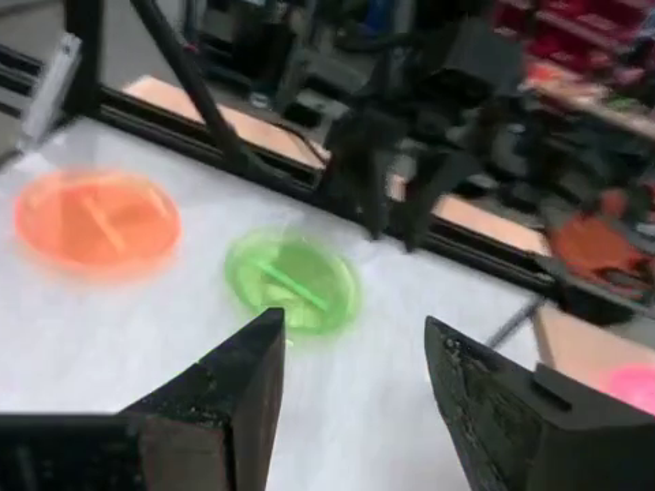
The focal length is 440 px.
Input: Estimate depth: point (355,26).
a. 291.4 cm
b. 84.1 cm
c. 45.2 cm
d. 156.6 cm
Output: a
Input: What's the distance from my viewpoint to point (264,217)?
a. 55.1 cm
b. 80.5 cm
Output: a
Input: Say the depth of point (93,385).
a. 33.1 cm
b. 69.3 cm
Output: a
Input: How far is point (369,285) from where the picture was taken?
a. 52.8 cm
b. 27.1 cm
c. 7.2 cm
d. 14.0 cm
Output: a
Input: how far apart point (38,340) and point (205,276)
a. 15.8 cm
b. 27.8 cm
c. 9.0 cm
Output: a
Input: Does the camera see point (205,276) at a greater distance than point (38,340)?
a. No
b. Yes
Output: b
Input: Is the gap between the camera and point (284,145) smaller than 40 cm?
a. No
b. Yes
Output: a
